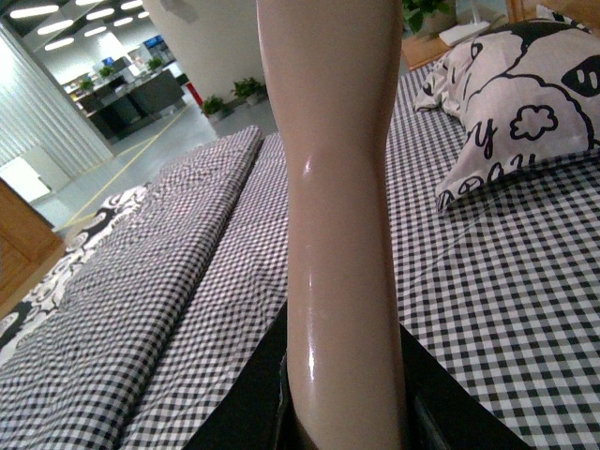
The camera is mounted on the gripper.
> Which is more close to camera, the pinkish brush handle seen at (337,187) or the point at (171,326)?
The pinkish brush handle seen at (337,187).
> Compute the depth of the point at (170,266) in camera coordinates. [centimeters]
Approximately 95.0 centimeters.
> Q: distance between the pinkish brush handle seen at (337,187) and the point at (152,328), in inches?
Roughly 32.3 inches.
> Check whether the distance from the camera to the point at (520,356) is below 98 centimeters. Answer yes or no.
Yes
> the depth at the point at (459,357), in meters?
Roughly 0.505 meters from the viewpoint.
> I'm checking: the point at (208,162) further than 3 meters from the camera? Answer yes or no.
No
